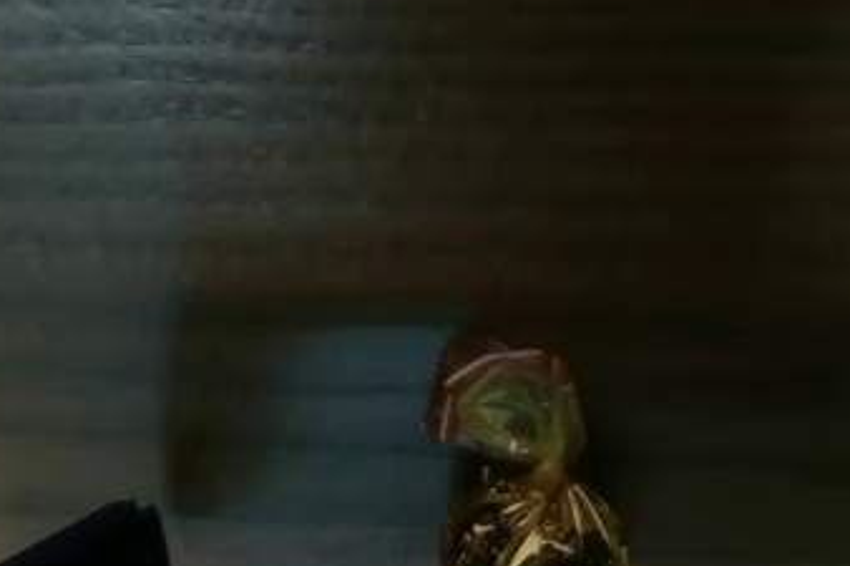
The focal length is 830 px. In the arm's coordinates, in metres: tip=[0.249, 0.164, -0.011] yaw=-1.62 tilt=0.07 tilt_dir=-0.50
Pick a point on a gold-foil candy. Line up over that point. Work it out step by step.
Gold-foil candy: at (529, 557)
Spot straight below the gripper: (526, 512)
Gap right in the picture ~ 0.000 m
Gap up in the picture ~ 0.000 m
Picture right, in the arm's axes = (cos(yaw), sin(yaw)) = (cos(-1.62), sin(-1.62)) = (-0.049, -0.999)
Picture up, in the arm's axes = (-sin(yaw), cos(yaw)) = (0.999, -0.049)
Move = gap right * picture right + gap up * picture up = 0.000 * (-0.049, -0.999) + 0.000 * (0.999, -0.049) = (0.000, 0.000) m
Target = tip + move = (0.249, 0.164) + (0.000, 0.000) = (0.249, 0.164) m
Distance to move = sqrt(0.000**2 + 0.000**2) = 0.000 m
Lined up already (within 0.02 m)? 0.000 < 0.02, so yes
